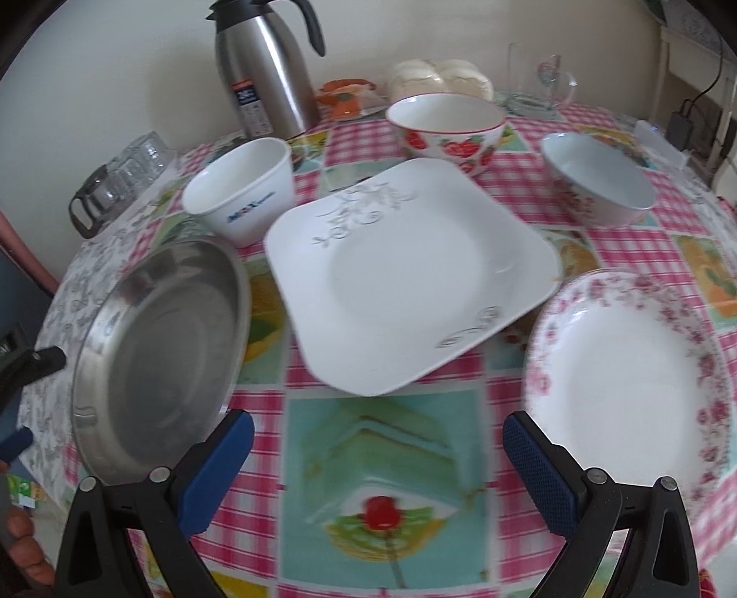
[request] Order the surface at (508, 375) and the surface at (194, 343) by distance to the camera: which is closest?
[reply] surface at (508, 375)
[request] depth of the surface at (269, 396) relative to the surface at (317, 360), how much more
In cm, please. Roughly is fine. Leave out the unit.
[reply] 2
[request] Please give distance of the surface at (508, 375) from the surface at (453, 461). In cm, please. Roughly is fine. Leave out the unit.
[reply] 6
